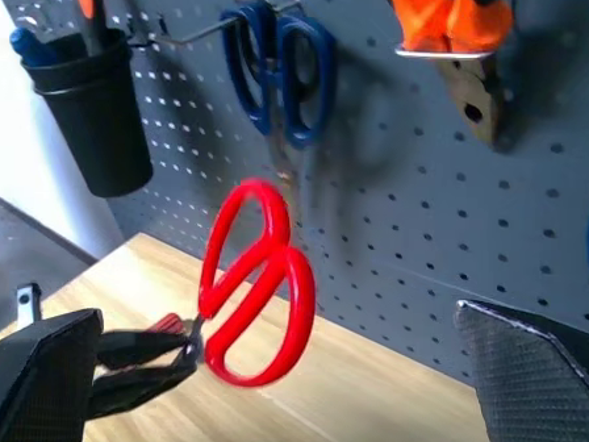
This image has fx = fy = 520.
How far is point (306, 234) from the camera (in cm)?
45.2
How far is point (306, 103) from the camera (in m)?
0.320
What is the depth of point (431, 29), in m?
0.204
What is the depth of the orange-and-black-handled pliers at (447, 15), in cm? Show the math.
Real span ≈ 4.2 cm
Opposite edges: (397, 15), (512, 15)
Span in pixels = 512 - 397 = 115 px
Distance = focal length · real span / span in pixels = 520 · 4.2 / 115 = 19.0 cm
